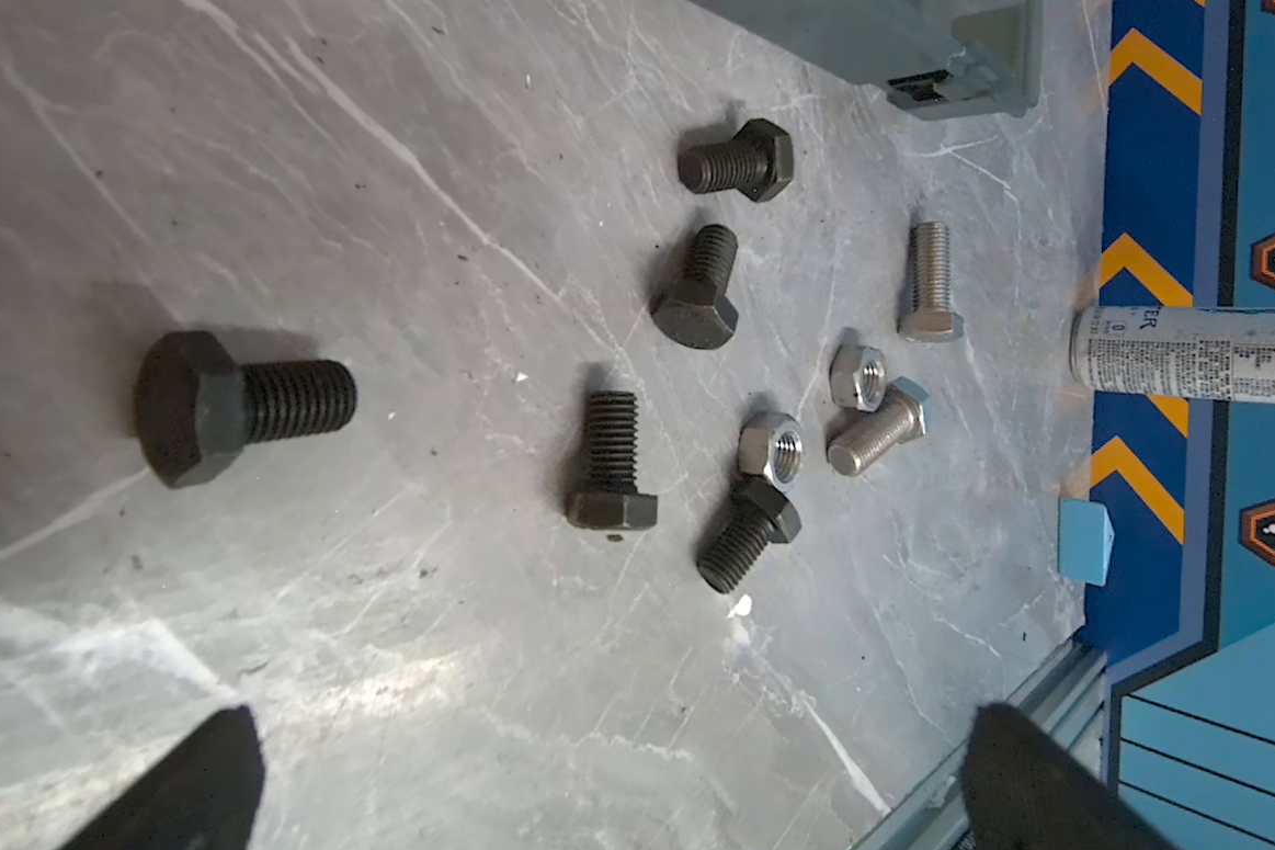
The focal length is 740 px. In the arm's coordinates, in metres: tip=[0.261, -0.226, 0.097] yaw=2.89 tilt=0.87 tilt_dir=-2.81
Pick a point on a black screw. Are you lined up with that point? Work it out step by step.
Black screw: pixel (246, 404)
Spot straight below the gripper: (319, 580)
Gap right in the image ≈ -0.020 m
Gap up in the image ≈ 0.038 m
Image right, in the arm's axes = (cos(yaw), sin(yaw)) = (cos(2.89), sin(2.89)) = (-0.969, 0.249)
Image up, in the arm's axes = (-sin(yaw), cos(yaw)) = (-0.249, -0.969)
Move = gap right × image right + gap up × image up = -0.020 × (-0.969, 0.249) + 0.038 × (-0.249, -0.969) = (0.010, -0.042) m
Target = tip + move = (0.261, -0.226) + (0.010, -0.042) = (0.271, -0.268) m
Length of the move = √(0.010² + (-0.042)²) = 0.043 m
Lined up (within 0.02 m)? 0.043 ≥ 0.02, so no
